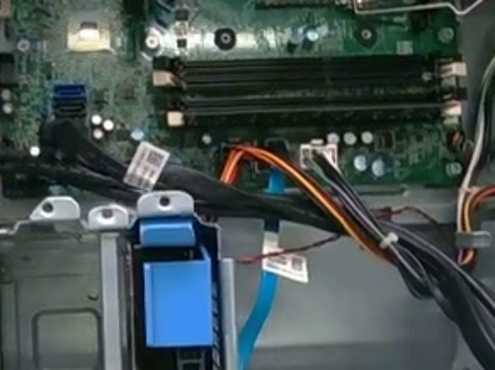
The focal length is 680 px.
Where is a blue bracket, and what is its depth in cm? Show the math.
Location: (177, 284)
Edge pixels: (173, 217), (182, 347)
Span in pixels = sqrt((182 - 173)**2 + (347 - 217)**2) = 130 px
Physical span ~ 4.0 cm
Depth = focal length * physical span / span in pixels = 680 * 4.0 / 130 = 20.9 cm
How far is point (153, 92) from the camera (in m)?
0.350
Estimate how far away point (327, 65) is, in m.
0.350
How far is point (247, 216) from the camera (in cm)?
29.8
